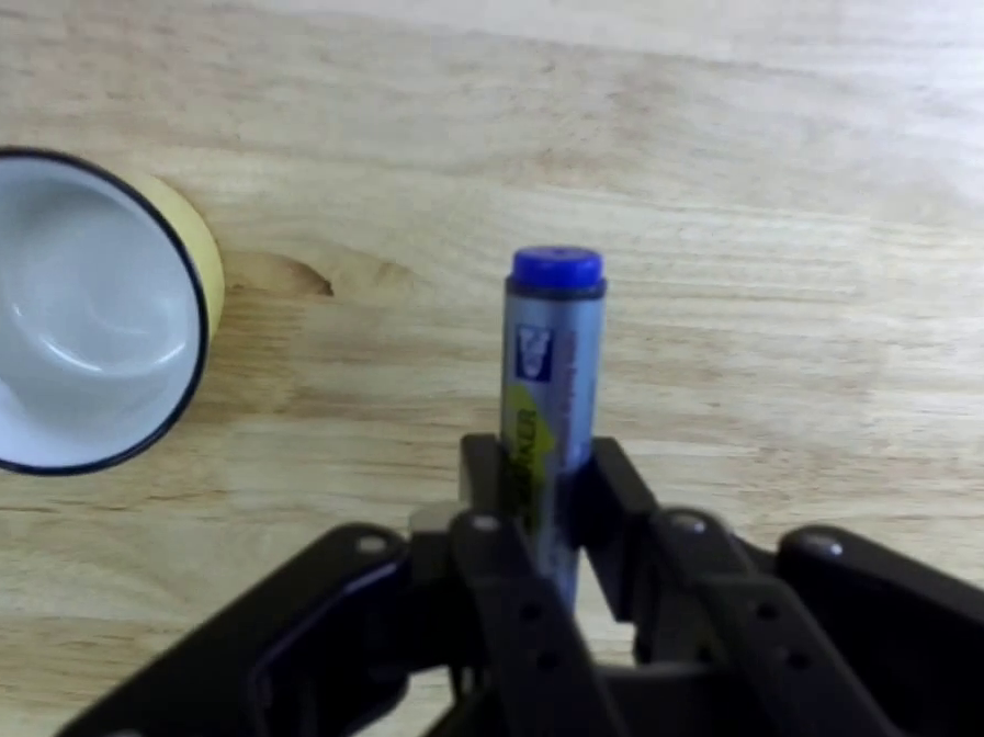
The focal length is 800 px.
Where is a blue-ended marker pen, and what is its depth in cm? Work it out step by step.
Pixel: (551, 412)
Opposite edges: (500, 421), (591, 426)
Size in the image = √((591 - 500)² + (426 - 421)²) = 91 px
Physical size ≈ 1.8 cm
Distance = focal length × physical size / size in the image = 800 × 1.8 / 91 = 15.8 cm
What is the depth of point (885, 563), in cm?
11.6
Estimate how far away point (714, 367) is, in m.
0.35
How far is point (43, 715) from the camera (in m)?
0.37
